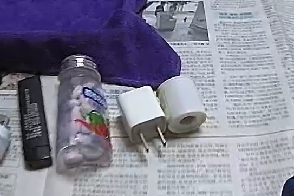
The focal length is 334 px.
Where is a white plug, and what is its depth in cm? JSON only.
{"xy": [142, 115], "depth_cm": 22.6}
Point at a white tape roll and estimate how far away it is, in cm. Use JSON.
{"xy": [182, 103], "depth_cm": 22.9}
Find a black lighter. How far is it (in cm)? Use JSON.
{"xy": [34, 121], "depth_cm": 24.1}
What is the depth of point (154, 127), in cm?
23.1
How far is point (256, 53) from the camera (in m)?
0.288
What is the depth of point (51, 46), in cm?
26.4
